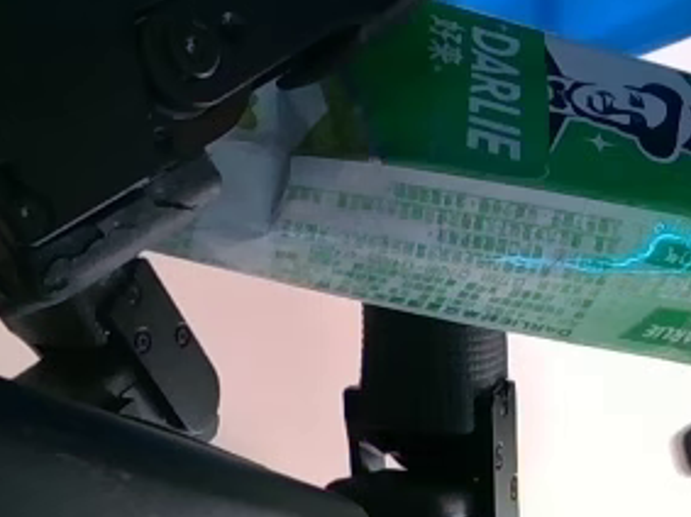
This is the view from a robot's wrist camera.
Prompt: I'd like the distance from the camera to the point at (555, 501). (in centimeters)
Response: 80.8 centimeters

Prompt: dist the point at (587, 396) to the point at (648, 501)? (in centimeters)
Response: 10.9 centimeters

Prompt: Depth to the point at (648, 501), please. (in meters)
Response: 0.855 meters

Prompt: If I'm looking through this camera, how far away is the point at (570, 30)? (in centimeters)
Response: 21.3 centimeters

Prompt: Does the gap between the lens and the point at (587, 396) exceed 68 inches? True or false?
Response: false

